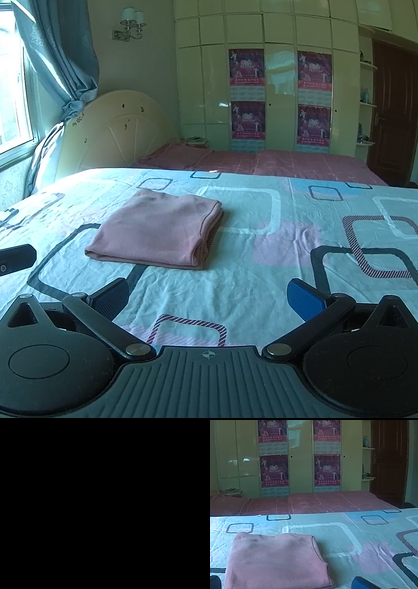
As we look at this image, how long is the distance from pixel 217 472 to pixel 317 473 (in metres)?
1.43

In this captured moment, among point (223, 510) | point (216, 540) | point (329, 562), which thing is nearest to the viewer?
point (329, 562)

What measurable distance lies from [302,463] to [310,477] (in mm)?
232

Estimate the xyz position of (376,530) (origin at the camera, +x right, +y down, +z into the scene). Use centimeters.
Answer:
(23.9, 9.4, 74.3)

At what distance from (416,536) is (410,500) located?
3335 mm

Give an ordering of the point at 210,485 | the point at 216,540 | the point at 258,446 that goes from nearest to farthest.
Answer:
the point at 216,540 → the point at 210,485 → the point at 258,446

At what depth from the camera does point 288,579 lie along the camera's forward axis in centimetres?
40.7

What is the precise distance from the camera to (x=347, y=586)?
422mm

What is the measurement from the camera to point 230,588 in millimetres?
361

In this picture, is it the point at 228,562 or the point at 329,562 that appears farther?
the point at 329,562

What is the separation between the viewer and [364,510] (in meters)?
1.66

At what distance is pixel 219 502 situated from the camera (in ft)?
6.41

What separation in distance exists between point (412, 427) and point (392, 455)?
73.3cm

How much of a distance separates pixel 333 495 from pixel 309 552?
1696 mm

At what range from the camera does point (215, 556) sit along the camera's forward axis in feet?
1.73

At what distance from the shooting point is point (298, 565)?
0.46 m

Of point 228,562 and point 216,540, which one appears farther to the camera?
point 216,540

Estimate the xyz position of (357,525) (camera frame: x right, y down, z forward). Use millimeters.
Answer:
(175, 80, 785)

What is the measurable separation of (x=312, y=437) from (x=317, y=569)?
8.178 feet

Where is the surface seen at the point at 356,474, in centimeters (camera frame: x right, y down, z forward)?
(65.0, -45.7, 296.1)

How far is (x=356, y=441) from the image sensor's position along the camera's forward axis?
2.82 m

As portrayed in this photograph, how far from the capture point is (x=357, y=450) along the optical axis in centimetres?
286.2
